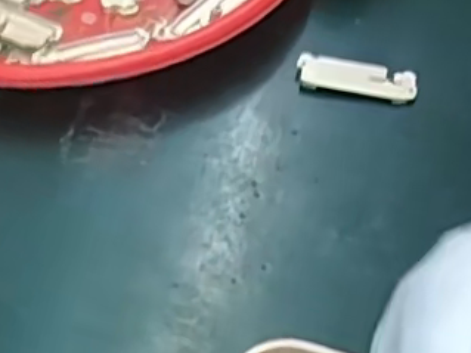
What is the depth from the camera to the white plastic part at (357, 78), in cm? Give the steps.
Edges: (296, 69), (417, 90)
Actual size across the line of sight ≈ 6.3 cm
Size in pixels = √((417 − 296)² + (90 − 69)²) = 123 px
Focal length ≈ 820 px
Depth = focal length × actual size ÷ size in pixels = 820 × 6.3 ÷ 123 = 42.0 cm
